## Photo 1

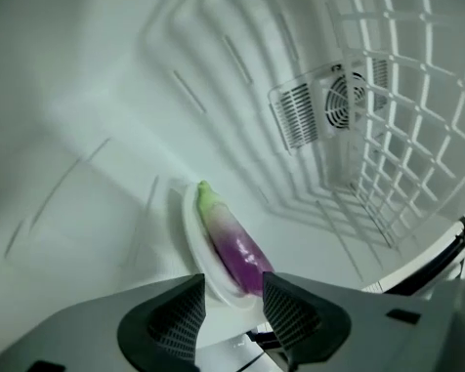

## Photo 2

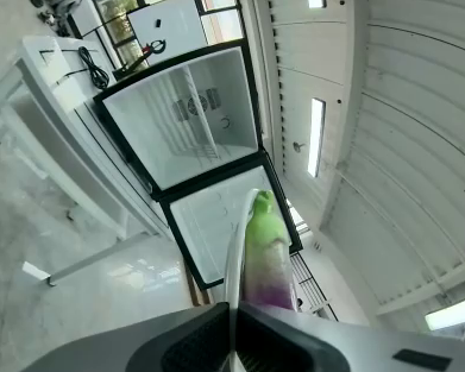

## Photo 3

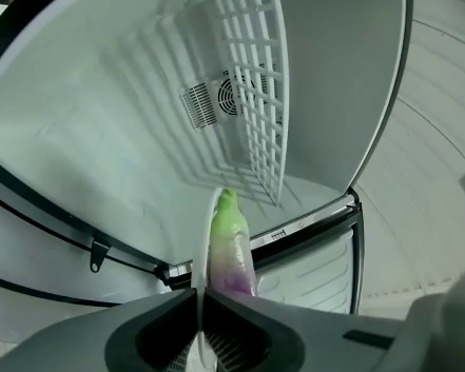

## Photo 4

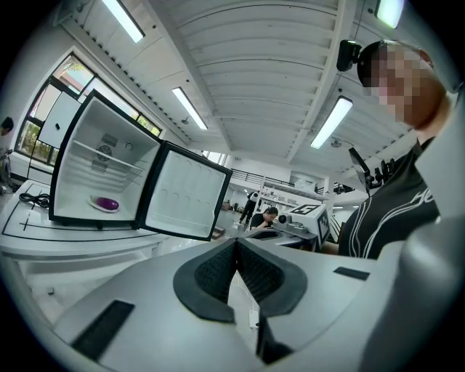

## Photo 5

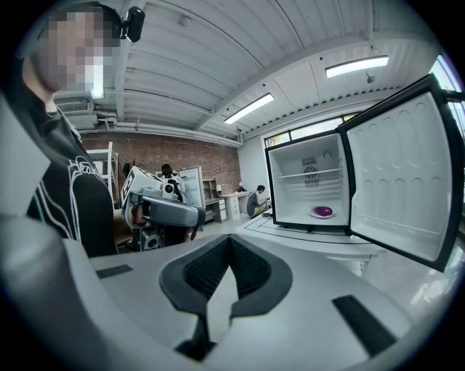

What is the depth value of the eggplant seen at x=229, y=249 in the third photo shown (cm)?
10.8 cm.
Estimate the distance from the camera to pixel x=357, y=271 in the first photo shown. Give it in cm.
17.1 cm.
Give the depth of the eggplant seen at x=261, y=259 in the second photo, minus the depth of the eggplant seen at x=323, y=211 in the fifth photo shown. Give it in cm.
-36.3 cm.
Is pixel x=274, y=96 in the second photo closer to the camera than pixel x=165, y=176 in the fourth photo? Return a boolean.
False
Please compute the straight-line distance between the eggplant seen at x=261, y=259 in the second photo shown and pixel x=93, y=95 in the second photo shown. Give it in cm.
68.0 cm.
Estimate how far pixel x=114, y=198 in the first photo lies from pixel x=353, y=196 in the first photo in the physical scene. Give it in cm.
36.7 cm.
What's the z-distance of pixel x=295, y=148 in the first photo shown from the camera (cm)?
21.4 cm.
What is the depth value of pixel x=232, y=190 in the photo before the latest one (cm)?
379.5 cm.
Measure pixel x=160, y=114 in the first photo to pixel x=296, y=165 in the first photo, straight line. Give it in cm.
21.2 cm.
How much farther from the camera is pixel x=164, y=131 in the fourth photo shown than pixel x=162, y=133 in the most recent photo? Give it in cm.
86.3 cm.
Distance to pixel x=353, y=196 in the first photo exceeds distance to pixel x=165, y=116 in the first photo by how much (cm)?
9.0 cm.
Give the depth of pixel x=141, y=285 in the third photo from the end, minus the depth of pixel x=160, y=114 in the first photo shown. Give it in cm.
7.8 cm.
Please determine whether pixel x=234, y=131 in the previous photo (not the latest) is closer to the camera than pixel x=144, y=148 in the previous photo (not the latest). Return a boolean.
False
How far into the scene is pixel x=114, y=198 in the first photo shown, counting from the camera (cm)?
10.4 cm.
